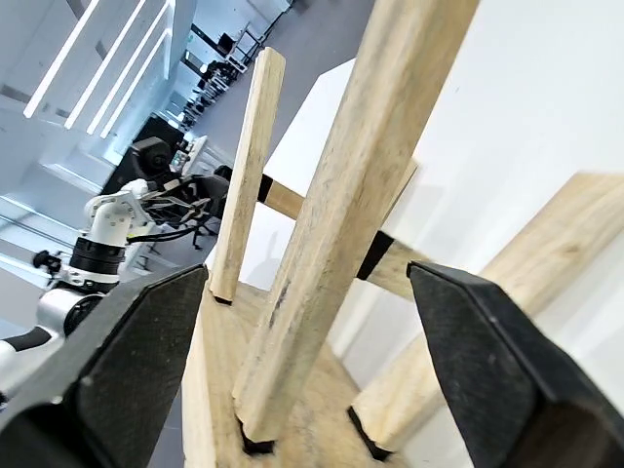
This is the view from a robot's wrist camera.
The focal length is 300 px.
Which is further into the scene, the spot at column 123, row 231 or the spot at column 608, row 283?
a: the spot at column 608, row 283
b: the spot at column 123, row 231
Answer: b
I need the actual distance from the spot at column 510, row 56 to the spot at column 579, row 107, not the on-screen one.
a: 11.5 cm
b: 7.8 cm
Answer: a
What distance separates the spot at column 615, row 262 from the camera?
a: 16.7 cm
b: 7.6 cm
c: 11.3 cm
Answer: a
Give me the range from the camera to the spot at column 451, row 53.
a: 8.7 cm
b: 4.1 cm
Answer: a
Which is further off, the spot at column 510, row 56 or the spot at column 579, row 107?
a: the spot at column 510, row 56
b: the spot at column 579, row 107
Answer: a
